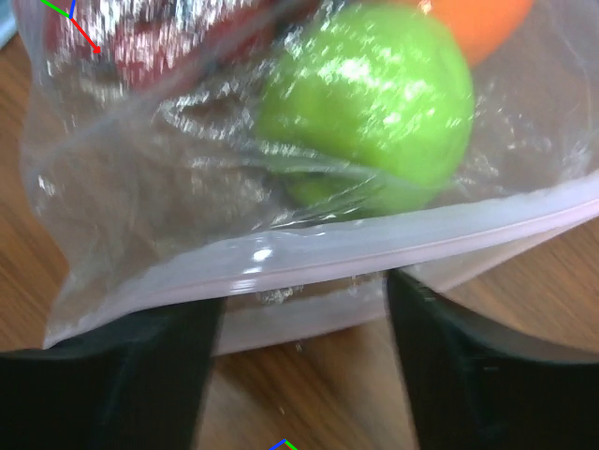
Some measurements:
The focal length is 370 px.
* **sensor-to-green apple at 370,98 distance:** 0.125 meters.
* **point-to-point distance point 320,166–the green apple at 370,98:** 0.029 meters.
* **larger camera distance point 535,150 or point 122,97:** Point 535,150.
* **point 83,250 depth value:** 0.168 meters.
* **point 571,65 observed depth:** 0.192 meters.
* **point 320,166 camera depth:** 0.134 meters.
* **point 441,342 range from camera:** 0.091 meters.
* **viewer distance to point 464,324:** 0.086 meters.
